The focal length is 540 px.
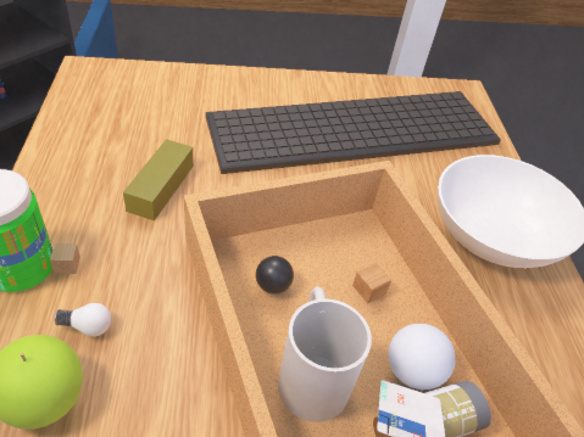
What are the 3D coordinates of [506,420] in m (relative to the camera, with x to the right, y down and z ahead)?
(0.207, 0.196, 0.537)

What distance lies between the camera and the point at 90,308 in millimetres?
534

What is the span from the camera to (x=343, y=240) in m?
0.68

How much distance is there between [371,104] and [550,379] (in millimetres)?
473

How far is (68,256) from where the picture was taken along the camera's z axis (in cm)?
58.6

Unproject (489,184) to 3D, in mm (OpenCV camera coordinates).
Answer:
(267, -47, 750)

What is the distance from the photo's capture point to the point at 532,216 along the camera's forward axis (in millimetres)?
731

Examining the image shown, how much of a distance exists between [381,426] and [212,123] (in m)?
0.51

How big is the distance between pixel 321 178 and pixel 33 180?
37.7 cm

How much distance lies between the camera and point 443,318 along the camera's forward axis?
1.998 ft

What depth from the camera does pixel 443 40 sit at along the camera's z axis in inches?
99.73

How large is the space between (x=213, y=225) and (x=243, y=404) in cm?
22.8

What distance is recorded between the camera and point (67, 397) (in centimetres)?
45.7

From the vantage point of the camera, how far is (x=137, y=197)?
0.65m

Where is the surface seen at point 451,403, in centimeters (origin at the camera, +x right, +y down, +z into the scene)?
(14.3, 16.7, 49.6)

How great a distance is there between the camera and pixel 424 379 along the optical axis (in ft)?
1.68
